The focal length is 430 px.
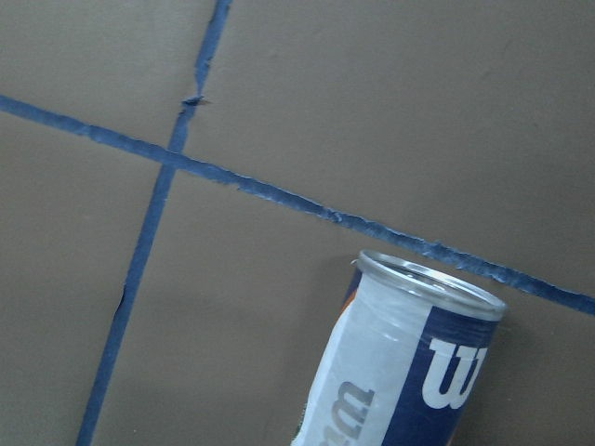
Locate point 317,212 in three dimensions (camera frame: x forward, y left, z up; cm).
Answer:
(26.5, -1.2, 0.8)

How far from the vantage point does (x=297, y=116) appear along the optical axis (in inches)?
10.34

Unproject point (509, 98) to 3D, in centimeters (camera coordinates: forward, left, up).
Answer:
(24.8, -12.2, 7.3)

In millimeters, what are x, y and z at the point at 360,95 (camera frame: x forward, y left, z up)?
(258, -37, 77)

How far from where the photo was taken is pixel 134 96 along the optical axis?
0.273 m

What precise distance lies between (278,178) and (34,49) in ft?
0.594

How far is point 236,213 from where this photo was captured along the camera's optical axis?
0.887 ft

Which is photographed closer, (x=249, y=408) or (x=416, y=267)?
(x=416, y=267)

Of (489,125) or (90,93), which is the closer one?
(489,125)

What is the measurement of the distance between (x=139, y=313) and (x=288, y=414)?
116mm

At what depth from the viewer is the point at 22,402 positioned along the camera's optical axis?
29.5 centimetres

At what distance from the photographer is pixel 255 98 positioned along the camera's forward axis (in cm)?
26.5

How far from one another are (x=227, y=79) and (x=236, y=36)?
1.04 inches

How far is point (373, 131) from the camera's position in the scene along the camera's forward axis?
25.8 centimetres

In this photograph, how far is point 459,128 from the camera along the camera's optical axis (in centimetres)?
25.2

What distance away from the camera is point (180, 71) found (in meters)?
0.269

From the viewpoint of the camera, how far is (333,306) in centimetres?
26.7

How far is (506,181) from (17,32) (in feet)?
1.057

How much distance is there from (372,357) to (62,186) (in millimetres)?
222

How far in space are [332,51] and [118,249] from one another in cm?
18.3
